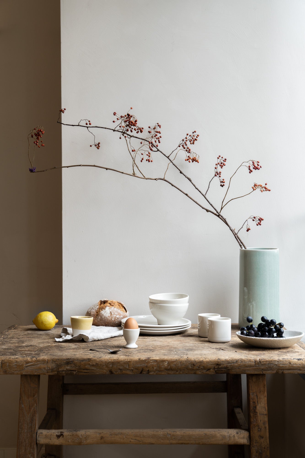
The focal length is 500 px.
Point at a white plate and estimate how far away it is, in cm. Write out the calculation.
Pixel: (154, 322)
Opposite edges: (122, 320), (189, 323)
Apparent size = sqrt((189 - 122)^2 + (323 - 320)^2) = 67 px
Physical size: about 21.7 cm
Distance = focal length * physical size / apparent size = 500 * 21.7 / 67 = 161.9 cm
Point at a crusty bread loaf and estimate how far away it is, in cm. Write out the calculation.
Pixel: (107, 312)
Opposite edges: (85, 314), (128, 312)
Apparent size = sqrt((128 - 85)^2 + (314 - 312)^2) = 43 px
Physical size: about 13.6 cm
Distance = focal length * physical size / apparent size = 500 * 13.6 / 43 = 158.1 cm
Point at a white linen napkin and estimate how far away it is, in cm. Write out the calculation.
Pixel: (90, 333)
Opposite edges: (55, 337), (122, 331)
Apparent size = sqrt((122 - 55)^2 + (337 - 331)^2) = 67 px
Physical size: about 20.1 cm
Distance = focal length * physical size / apparent size = 500 * 20.1 / 67 = 150.0 cm
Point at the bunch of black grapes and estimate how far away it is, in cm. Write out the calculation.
Pixel: (263, 328)
Opposite edges: (240, 328), (283, 328)
Apparent size = 283 - 240 = 43 px
Physical size: about 12.0 cm
Distance = focal length * physical size / apparent size = 500 * 12.0 / 43 = 139.5 cm
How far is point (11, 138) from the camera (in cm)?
212.5
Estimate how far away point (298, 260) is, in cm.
176.0
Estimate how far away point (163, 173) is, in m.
1.758
